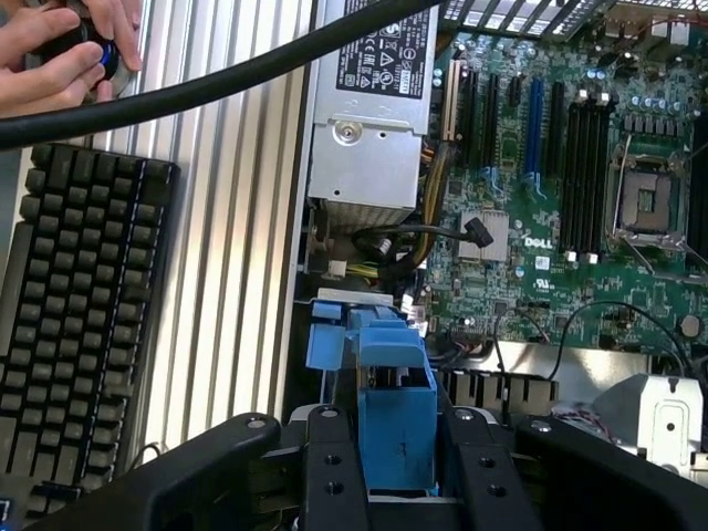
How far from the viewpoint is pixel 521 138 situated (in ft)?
1.345

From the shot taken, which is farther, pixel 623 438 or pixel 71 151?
pixel 71 151

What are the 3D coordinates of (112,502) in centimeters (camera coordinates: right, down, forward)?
(-4.2, 4.1, 7.6)

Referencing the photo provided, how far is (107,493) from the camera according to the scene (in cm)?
7.8

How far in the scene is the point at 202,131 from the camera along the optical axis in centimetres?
41.8

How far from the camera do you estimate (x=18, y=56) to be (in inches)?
13.42

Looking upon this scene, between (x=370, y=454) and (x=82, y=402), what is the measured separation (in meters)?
0.349

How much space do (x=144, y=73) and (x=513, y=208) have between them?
0.377 m

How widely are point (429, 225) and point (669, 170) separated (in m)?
0.271

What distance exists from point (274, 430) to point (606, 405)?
35.2 cm

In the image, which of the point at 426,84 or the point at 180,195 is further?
the point at 180,195

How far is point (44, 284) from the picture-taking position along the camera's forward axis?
377 mm

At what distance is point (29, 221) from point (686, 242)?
60.2 centimetres

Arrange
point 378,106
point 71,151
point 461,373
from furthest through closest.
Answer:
point 71,151 → point 461,373 → point 378,106

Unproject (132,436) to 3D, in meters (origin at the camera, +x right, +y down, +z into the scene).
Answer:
(-0.205, 0.154, 0.400)

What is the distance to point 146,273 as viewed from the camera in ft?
1.248

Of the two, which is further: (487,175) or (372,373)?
(487,175)

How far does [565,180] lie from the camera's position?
408mm

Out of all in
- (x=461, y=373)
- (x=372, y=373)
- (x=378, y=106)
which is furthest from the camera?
(x=461, y=373)

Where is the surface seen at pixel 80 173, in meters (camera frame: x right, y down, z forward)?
(-0.241, -0.086, 0.379)

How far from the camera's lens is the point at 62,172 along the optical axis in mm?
379

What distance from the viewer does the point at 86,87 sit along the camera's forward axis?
0.363m

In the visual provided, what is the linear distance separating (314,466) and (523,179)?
1.254 feet
